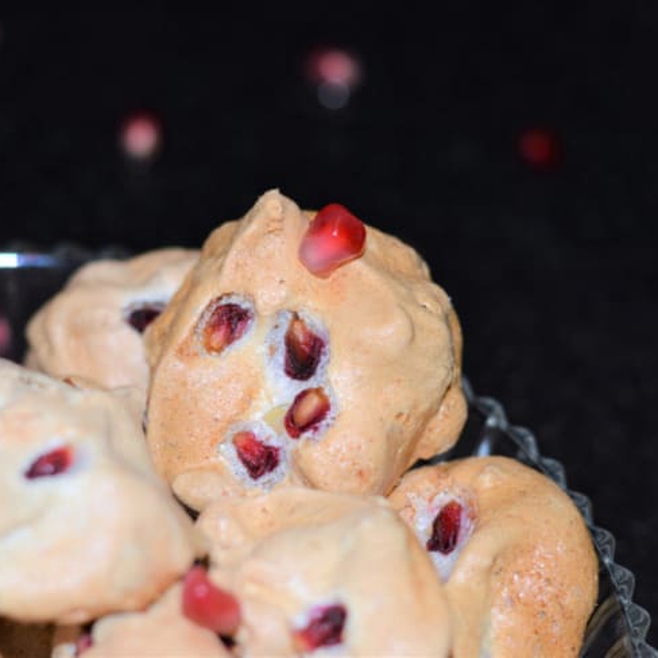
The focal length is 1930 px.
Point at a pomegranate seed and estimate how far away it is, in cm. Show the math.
Pixel: (332, 240)
Endpoints: (308, 268), (352, 213)
Size in the image = sqrt((352 - 308)^2 + (268 - 213)^2) = 70 px
True size: about 1.1 cm
Depth = focal length * true size / size in the image = 1930 * 1.1 / 70 = 30.3 cm
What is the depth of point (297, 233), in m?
0.29
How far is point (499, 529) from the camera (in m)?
0.29
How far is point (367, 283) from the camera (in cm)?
29.0
